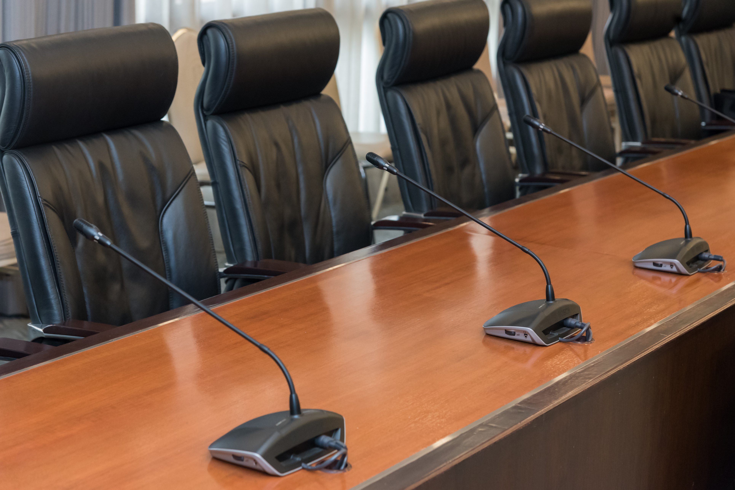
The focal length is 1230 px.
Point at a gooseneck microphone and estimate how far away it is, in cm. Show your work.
Position in the image: (270, 430)
Edges: (80, 218), (320, 467)
Span in pixels = sqrt((320 - 80)**2 + (467 - 218)**2) = 346 px
Actual span ~ 47.6 cm
Depth = focal length * actual span / span in pixels = 1230 * 47.6 / 346 = 169.2 cm
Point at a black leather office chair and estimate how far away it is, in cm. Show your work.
Position in the image: (278, 141)
Edges: (254, 17), (305, 262)
Span in pixels = sqrt((305 - 254)**2 + (262 - 17)**2) = 250 px
Actual span ~ 58.2 cm
Depth = focal length * actual span / span in pixels = 1230 * 58.2 / 250 = 286.3 cm
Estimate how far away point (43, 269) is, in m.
2.383
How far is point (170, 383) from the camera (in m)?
1.916
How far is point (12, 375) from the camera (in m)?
1.942
